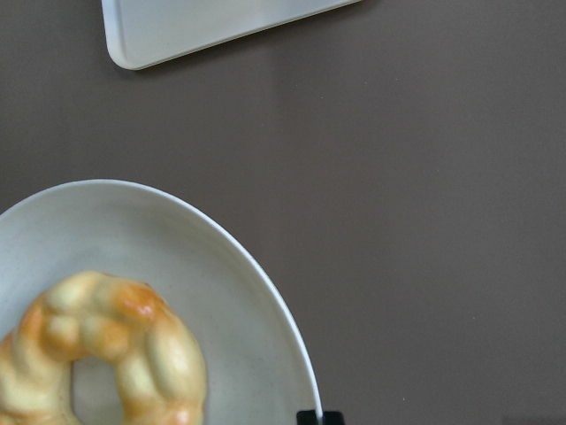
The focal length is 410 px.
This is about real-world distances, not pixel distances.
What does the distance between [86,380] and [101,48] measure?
384 mm

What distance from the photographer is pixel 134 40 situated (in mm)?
444

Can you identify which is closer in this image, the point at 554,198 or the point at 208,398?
the point at 208,398

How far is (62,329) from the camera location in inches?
7.53

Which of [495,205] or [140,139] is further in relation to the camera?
[140,139]

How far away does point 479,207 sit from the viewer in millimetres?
344

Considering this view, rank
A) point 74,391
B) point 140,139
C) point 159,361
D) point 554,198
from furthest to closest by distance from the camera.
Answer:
point 140,139
point 554,198
point 74,391
point 159,361

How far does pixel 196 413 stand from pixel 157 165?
0.298 meters

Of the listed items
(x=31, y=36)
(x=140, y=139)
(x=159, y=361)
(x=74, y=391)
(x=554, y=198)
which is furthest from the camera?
(x=31, y=36)

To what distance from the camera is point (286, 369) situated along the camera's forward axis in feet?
0.595

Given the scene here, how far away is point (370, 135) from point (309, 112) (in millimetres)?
63

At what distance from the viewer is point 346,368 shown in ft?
1.213

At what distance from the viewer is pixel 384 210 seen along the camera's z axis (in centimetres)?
36.6

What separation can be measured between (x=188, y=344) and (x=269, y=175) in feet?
0.755

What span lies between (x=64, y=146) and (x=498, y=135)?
1.473 feet

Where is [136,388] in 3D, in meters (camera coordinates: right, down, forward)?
(-0.066, 0.079, 0.182)

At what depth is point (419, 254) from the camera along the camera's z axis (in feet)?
1.167

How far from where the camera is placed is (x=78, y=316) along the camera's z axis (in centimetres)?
19.3

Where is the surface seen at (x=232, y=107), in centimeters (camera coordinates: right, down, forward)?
(-5.2, -10.4, 41.1)

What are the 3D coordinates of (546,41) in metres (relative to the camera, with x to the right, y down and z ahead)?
(0.215, -0.140, 0.335)

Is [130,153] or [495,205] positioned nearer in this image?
[495,205]

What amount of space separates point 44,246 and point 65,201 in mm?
29

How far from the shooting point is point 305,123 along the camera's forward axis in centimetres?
38.9
